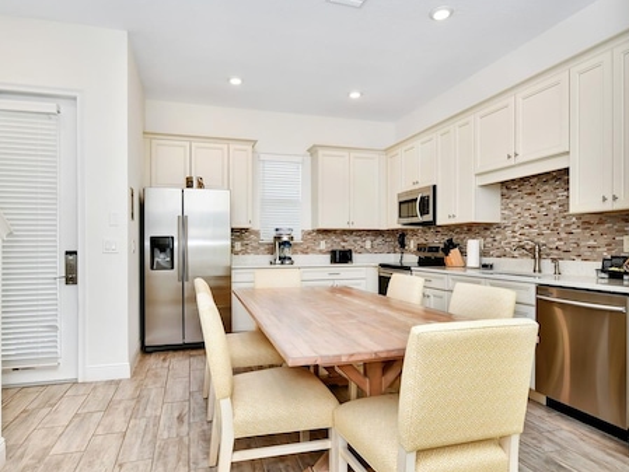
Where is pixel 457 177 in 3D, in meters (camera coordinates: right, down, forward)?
(1.46, -0.60, 3.96)

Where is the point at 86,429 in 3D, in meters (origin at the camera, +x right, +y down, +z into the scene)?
(-1.41, 1.19, 2.24)

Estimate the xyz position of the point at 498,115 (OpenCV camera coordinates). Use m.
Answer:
(1.62, -1.07, 3.46)

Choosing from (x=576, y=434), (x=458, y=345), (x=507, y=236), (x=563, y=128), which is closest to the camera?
(x=458, y=345)

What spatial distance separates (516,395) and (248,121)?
180 inches

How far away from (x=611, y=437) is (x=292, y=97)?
422 cm

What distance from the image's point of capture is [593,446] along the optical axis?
7.02 feet

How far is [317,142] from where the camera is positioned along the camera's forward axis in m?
5.32

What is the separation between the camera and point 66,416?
2.41 m

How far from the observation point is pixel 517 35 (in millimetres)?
3299

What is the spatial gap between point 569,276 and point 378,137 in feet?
11.0

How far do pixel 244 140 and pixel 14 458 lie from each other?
3703mm

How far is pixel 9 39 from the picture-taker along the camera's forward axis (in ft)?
9.60

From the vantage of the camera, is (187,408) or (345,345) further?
(187,408)

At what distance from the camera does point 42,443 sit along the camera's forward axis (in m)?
2.07

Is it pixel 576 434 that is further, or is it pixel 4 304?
pixel 4 304

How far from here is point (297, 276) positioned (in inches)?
133

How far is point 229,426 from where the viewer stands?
149 centimetres

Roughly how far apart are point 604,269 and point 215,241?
3.43m

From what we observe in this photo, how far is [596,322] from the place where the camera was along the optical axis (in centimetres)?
227

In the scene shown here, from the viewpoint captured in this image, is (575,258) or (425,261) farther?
(425,261)

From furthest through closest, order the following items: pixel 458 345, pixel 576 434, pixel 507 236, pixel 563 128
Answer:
1. pixel 507 236
2. pixel 563 128
3. pixel 576 434
4. pixel 458 345

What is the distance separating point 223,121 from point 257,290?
2774 millimetres
